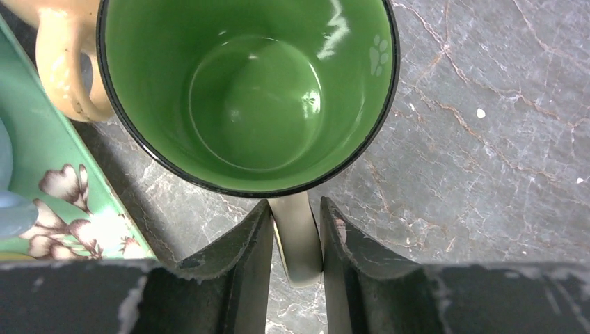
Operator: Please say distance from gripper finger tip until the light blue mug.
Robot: Approx. 14.6 cm
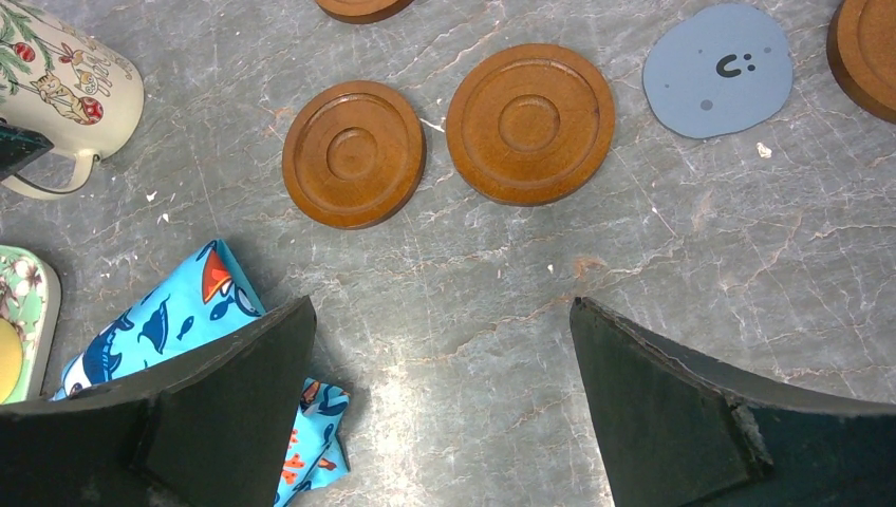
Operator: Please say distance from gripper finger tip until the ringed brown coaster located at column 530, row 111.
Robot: Approx. 19.8 cm
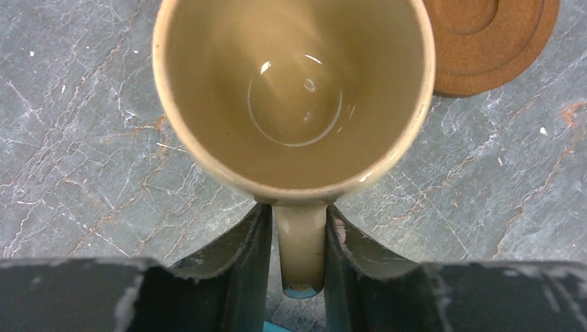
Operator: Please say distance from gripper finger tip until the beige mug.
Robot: Approx. 6.6 cm
